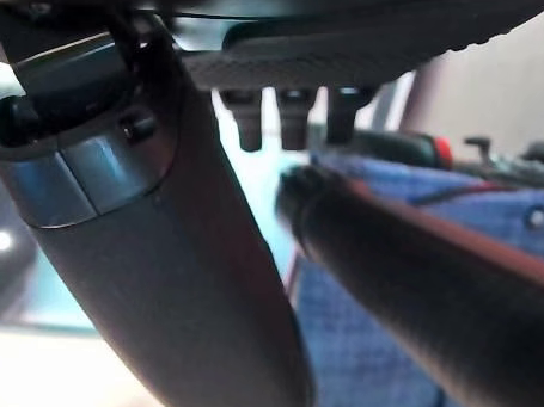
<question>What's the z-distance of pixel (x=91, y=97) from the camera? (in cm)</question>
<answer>Approx. 5.9 cm</answer>
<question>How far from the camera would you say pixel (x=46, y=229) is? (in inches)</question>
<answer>Approx. 2.4 in</answer>
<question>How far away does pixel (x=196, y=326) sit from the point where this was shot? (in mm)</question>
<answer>Approx. 73 mm</answer>
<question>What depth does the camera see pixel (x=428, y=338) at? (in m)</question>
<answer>Approx. 0.087 m</answer>
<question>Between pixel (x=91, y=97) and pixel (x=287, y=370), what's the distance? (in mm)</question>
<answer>Approx. 72 mm</answer>
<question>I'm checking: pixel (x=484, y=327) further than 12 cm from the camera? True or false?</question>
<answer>False</answer>
